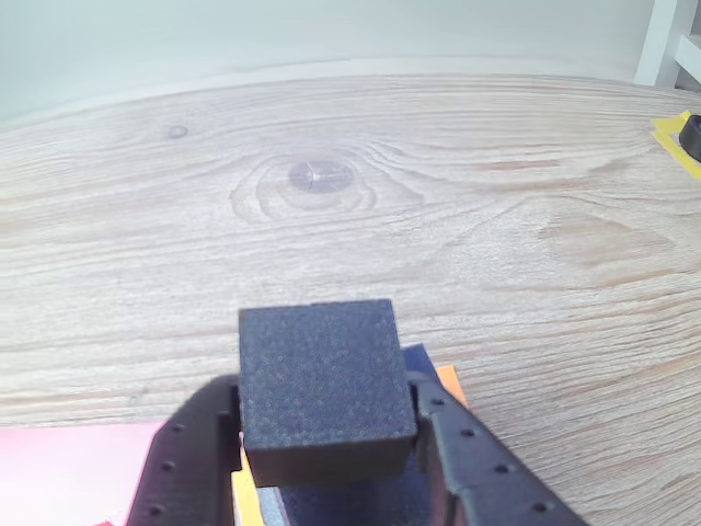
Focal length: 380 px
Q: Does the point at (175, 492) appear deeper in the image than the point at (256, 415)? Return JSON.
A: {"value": false}
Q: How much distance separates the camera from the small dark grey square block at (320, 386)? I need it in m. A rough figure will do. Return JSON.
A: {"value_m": 0.11}
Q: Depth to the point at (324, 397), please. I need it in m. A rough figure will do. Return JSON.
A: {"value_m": 0.11}
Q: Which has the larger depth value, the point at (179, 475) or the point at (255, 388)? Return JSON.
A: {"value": "point at (255, 388)"}
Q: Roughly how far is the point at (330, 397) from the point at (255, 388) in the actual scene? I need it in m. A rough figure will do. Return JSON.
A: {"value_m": 0.02}
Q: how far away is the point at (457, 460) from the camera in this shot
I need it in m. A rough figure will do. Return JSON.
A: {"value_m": 0.09}
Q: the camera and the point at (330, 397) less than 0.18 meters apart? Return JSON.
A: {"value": true}
